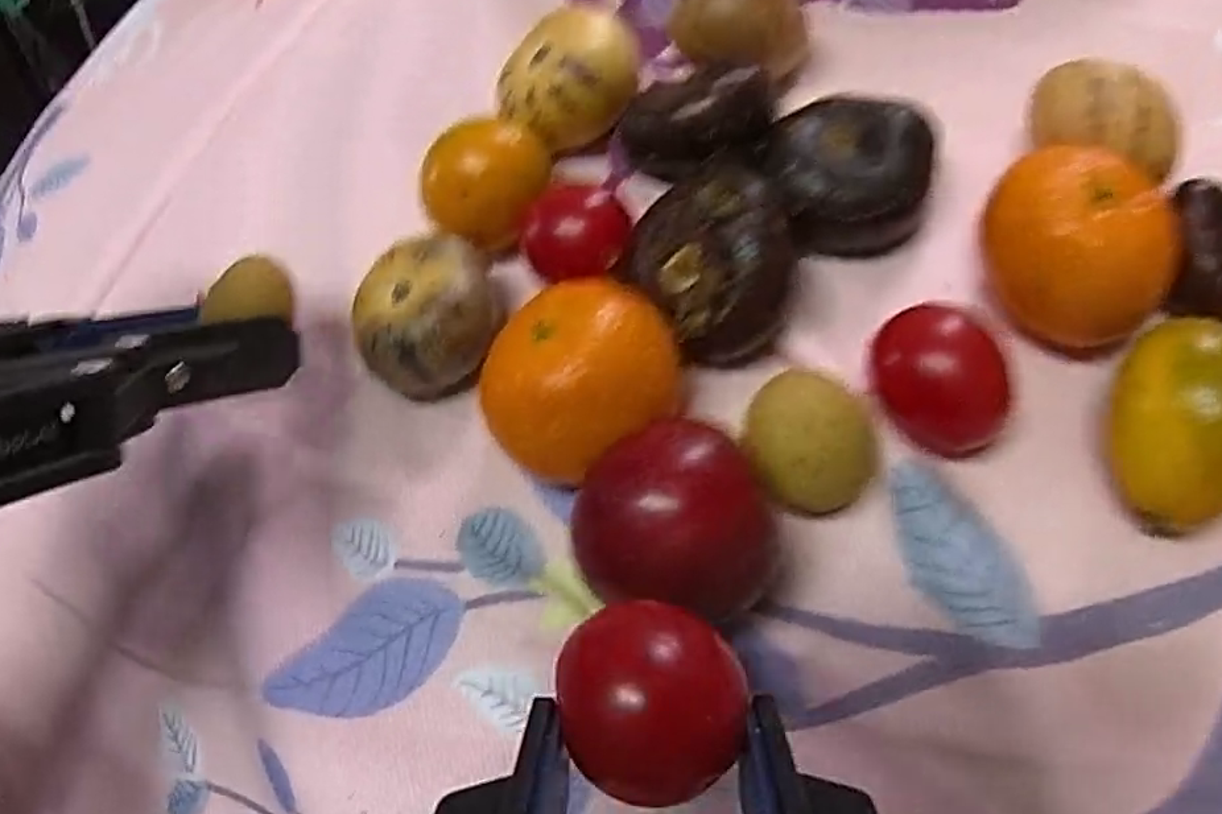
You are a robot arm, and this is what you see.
Prompt: If this picture were rotated 90 degrees clockwise, which of the dark red plum or the red cherry tomato near (653,702) would be further left?
Response: The red cherry tomato.

Prompt: Which has less clearance from the photo's top edge, the red cherry tomato near (653,702) or the dark red plum?
Response: The dark red plum.

